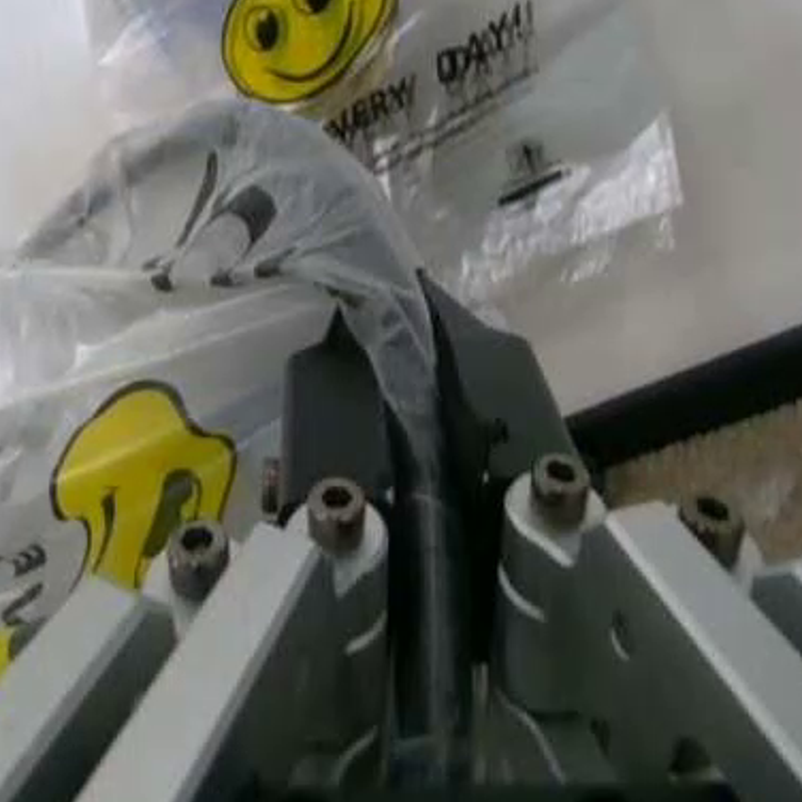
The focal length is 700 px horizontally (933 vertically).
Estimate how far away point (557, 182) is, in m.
0.406
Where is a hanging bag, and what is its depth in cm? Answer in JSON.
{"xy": [365, 41], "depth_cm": 38.4}
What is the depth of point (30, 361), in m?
0.175
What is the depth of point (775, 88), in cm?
42.2
